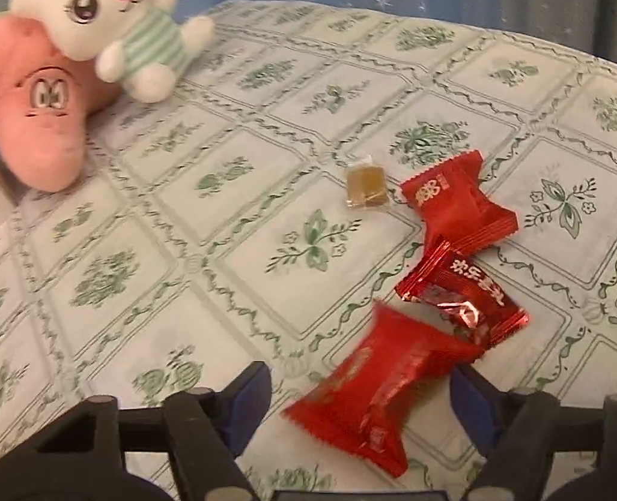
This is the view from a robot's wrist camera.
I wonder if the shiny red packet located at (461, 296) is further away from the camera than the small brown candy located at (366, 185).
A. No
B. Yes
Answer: A. No
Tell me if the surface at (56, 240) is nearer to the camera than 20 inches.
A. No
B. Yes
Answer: B. Yes
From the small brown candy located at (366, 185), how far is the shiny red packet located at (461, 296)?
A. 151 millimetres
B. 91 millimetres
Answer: B. 91 millimetres
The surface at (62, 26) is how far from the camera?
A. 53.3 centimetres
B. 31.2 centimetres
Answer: B. 31.2 centimetres
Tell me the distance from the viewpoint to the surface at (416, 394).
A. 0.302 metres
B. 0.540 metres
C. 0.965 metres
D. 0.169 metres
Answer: D. 0.169 metres
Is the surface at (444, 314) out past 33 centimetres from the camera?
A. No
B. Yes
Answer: A. No
